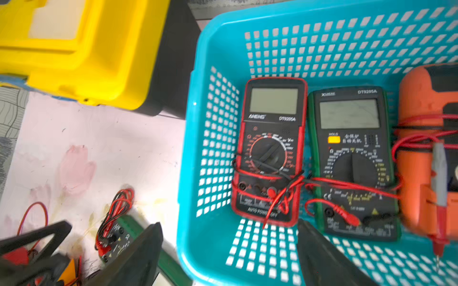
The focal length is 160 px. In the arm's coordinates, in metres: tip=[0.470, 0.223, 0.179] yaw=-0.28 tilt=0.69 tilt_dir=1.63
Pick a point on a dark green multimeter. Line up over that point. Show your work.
Dark green multimeter: pixel (354, 160)
Going straight down, the gripper lands at: (251, 199)
Gap right in the picture ~ 0.118 m
Gap up in the picture ~ 0.046 m
Picture right, in the arm's axes = (cos(yaw), sin(yaw)) = (cos(-0.28), sin(-0.28)) = (0.961, -0.276)
Picture up, in the arm's axes = (-sin(yaw), cos(yaw)) = (0.276, 0.961)
Move = gap right * picture right + gap up * picture up = 0.118 * (0.961, -0.276) + 0.046 * (0.276, 0.961) = (0.126, 0.012) m
Target = tip + move = (0.470, 0.223) + (0.126, 0.012) = (0.596, 0.235) m
Length of the move = sqrt(0.126**2 + 0.012**2) = 0.127 m
Lined up to begin with (within 0.02 m)? 0.127 >= 0.02, so no
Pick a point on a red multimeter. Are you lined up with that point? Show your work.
Red multimeter: pixel (270, 148)
Going straight down, the gripper lands at: (251, 199)
Gap right in the picture ~ 0.025 m
Gap up in the picture ~ 0.062 m
Picture right, in the arm's axes = (cos(yaw), sin(yaw)) = (cos(-0.28), sin(-0.28)) = (0.961, -0.276)
Picture up, in the arm's axes = (-sin(yaw), cos(yaw)) = (0.276, 0.961)
Move = gap right * picture right + gap up * picture up = 0.025 * (0.961, -0.276) + 0.062 * (0.276, 0.961) = (0.041, 0.053) m
Target = tip + move = (0.470, 0.223) + (0.041, 0.053) = (0.511, 0.276) m
Length of the move = sqrt(0.041**2 + 0.053**2) = 0.067 m
Lined up (within 0.02 m)? 0.067 >= 0.02, so no
